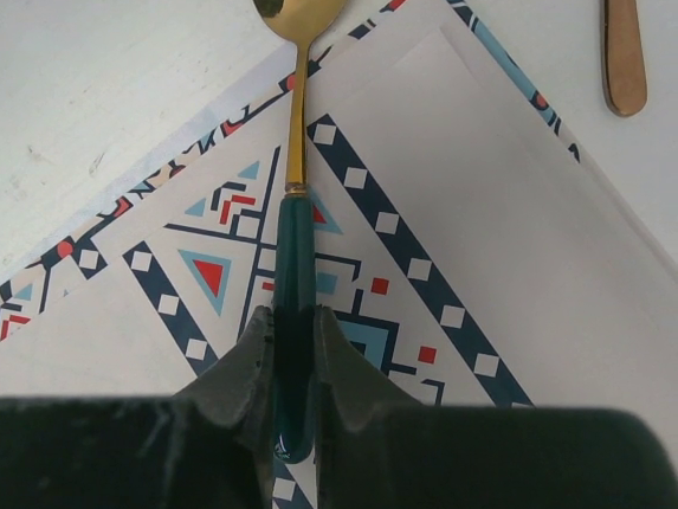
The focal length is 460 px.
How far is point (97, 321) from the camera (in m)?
0.166
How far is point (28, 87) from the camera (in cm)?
17.4
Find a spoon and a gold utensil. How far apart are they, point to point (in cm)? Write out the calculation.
Spoon: at (297, 5), depth ≈ 15.4 cm
Gold utensil: at (624, 57), depth ≈ 14.3 cm
Gap across the image ≈ 10.5 cm
Depth gap = 15.4 - 14.3 = 1.1 cm
Distance = sqrt(gap across the image^2 + depth gap^2) = sqrt(10.5^2 + 1.1^2) = 10.6 cm
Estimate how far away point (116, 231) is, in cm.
16.6
